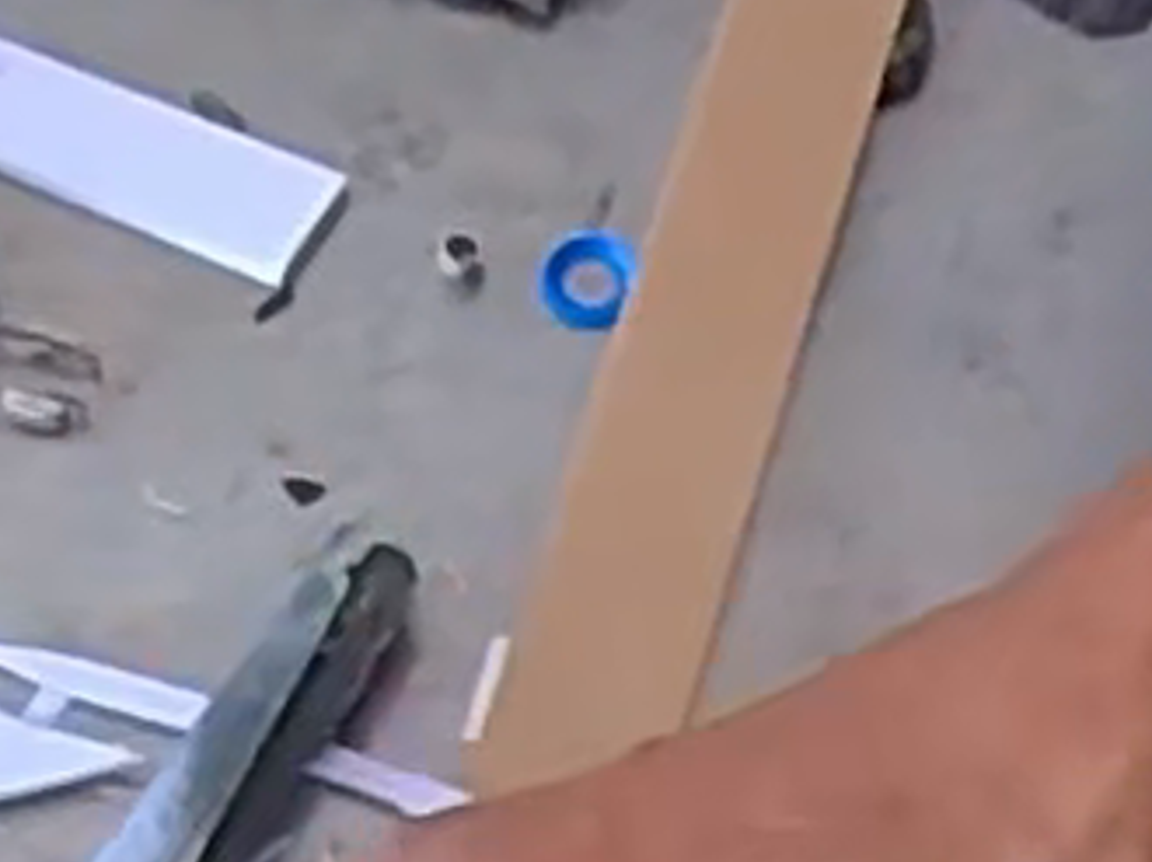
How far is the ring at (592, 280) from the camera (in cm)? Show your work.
Edge pixels: (587, 228), (587, 332)
True size ≈ 2.3 cm
Size in pixels = 332 - 228 = 104 px
Focal length ≈ 2610 px
Distance from the camera = focal length × true size / size in pixels = 2610 × 2.3 / 104 = 57.7 cm
